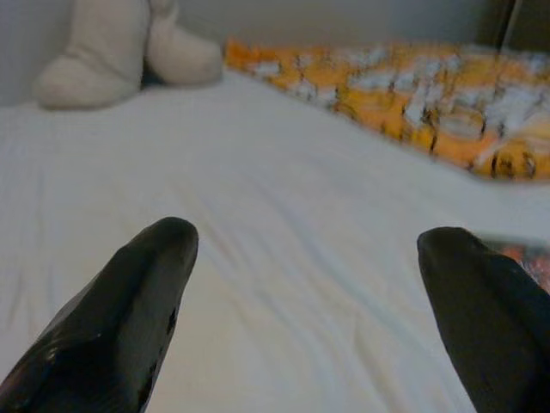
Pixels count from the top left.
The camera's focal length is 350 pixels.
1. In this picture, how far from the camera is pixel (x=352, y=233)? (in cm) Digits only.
40.6
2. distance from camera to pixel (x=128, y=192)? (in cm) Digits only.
49.5
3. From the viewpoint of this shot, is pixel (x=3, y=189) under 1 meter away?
Yes.
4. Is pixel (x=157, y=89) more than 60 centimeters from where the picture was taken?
Yes.
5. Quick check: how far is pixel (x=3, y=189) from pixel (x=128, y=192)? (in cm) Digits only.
18.9
